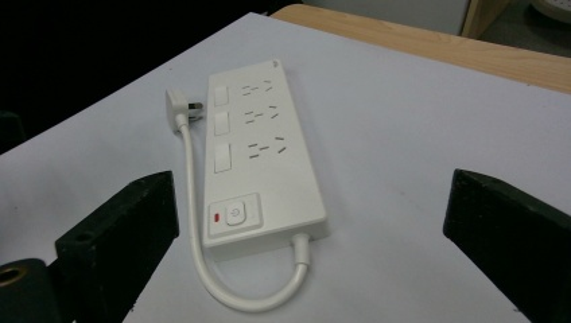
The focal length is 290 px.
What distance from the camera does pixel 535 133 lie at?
0.764 feet

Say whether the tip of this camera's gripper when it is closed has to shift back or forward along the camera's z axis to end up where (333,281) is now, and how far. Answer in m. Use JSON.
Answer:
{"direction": "forward", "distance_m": 0.075}

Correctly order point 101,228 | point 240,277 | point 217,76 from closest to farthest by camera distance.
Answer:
point 101,228 < point 240,277 < point 217,76

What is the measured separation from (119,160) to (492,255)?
0.32 metres

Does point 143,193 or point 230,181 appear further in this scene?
point 230,181

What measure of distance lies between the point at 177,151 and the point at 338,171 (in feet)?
0.54

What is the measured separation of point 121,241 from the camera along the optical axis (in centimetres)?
6.6

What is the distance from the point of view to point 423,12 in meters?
1.20

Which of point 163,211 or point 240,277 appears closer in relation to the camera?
point 163,211

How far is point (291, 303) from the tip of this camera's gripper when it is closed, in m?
0.11

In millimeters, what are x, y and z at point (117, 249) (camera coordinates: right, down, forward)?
(-37, 20, 65)

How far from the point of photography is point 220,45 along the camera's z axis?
1.420 ft

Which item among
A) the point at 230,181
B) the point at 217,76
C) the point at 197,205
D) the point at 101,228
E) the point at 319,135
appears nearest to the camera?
the point at 101,228

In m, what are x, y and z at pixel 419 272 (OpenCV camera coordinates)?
(0.084, 0.069, 0.181)

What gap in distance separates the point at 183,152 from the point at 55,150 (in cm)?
16.8

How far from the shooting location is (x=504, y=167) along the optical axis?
0.716 feet

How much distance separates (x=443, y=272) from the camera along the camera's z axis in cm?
17.9

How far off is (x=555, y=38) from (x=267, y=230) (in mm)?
1639

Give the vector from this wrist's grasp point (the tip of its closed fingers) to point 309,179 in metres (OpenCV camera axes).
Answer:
(0.009, 0.004, 0.100)

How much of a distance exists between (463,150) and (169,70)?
37.3 cm

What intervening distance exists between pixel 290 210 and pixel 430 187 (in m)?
0.11

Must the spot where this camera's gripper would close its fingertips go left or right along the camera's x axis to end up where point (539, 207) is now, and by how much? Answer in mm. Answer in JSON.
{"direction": "right", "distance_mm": 51}

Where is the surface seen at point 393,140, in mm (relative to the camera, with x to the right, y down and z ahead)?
(96, -19, 255)

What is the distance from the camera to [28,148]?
0.34 m

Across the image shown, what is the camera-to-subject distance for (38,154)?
0.34 m

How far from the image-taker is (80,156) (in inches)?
12.54
